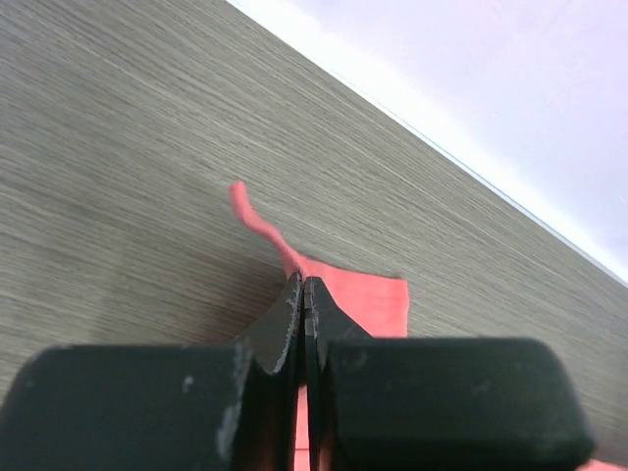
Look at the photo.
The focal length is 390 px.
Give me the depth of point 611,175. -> 31.3 centimeters.
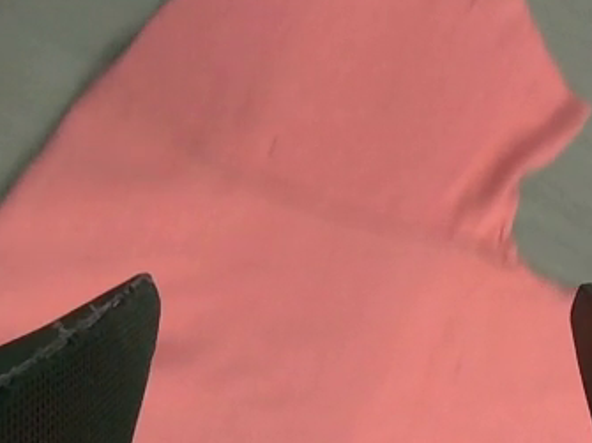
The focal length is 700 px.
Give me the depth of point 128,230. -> 26.7 centimeters.
